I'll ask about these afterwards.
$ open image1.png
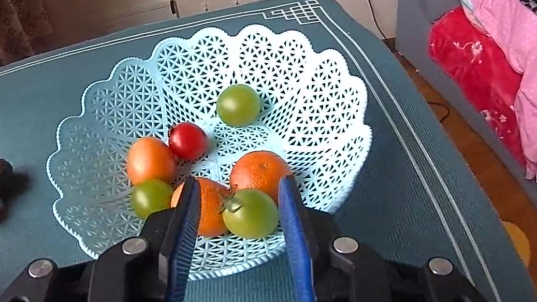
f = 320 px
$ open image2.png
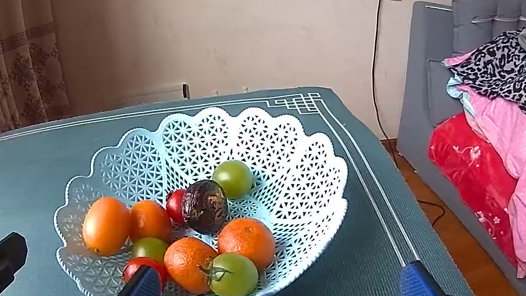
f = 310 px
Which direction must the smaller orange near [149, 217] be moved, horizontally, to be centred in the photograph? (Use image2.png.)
right
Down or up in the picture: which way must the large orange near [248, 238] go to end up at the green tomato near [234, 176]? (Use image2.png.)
up
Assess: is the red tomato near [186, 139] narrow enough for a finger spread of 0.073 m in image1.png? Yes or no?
yes
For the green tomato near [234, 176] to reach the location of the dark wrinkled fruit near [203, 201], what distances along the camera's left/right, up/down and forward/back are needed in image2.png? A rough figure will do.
left: 0.02 m, down: 0.02 m, back: 0.03 m
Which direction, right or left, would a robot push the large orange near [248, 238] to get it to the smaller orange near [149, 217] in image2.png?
left
